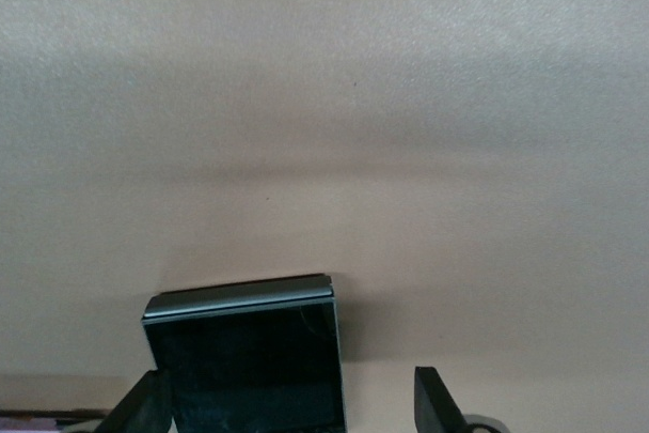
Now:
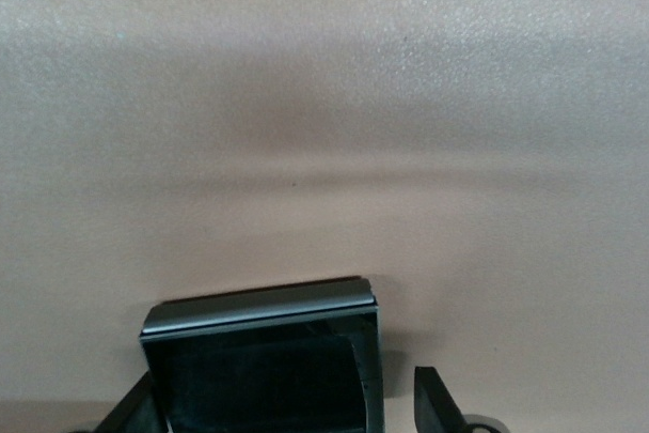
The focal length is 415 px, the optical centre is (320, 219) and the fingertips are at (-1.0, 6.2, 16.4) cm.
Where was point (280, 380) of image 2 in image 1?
[257, 357]
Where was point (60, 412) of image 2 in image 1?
[70, 383]
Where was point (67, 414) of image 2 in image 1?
[76, 385]
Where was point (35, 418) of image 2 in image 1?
[49, 388]
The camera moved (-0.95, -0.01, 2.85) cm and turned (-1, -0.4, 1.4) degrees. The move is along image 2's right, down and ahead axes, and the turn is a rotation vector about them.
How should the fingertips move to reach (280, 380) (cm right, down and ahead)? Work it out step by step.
In image 1: (257, 357)
Lens distortion: small
Without the rotation = (257, 357) rotated by (1, 0.4, -1.4) degrees = (264, 350)
Disparity in y = 350 − 380 = -30 px
Pixels from centre = 350 − 219 = 131 px
Depth = (focal length × move down − pixels from centre × move ahead) ÷ disparity = (415 × (-0.01) − 131 × 2.85) ÷ (-30) = (-4.15 − 373.35) ÷ (-30) = -377.5 ÷ (-30) = 12.6 cm
Right of the camera = (x − centre x) × depth ÷ focal length = (280 − 320) × 12.6 ÷ 415 = -1.2 cm
Down from the camera = (y − centre y) × depth ÷ focal length = (380 − 219) × 12.6 ÷ 415 = 4.9 cm
From the fingertips = (right, down, depth) − fingertips = (-1.2, 4.9, 12.6) − (-1.0, 6.2, 16.4) = (-0.2, -1.3, -3.8) cm
Between the fingers? maybe
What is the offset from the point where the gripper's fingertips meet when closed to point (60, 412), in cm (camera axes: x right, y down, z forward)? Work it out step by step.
In image 1: (70, 383)
Lens distortion: small
Without the rotation = (70, 383) rotated by (1, 0.4, -1.4) degrees = (80, 380)
Disparity in y = 380 − 412 = -32 px
Pixels from centre = 380 − 219 = 161 px
Depth = (focal length × move down − pixels from centre × move ahead) ÷ disparity = (415 × (-0.01) − 161 × 2.85) ÷ (-32) = (-4.15 − 458.85) ÷ (-32) = -463 ÷ (-32) = 14.5 cm
Right of the camera = (x − centre x) × depth ÷ focal length = (60 − 320) × 14.5 ÷ 415 = -9.1 cm
Down from the camera = (y − centre y) × depth ÷ focal length = (412 − 219) × 14.5 ÷ 415 = 6.7 cm
From the fingertips = (right, down, depth) − fingertips = (-9.1, 6.7, 14.5) − (-1.0, 6.2, 16.4) = (-8.1, 0.5, -1.9) cm
Between the fingers? no
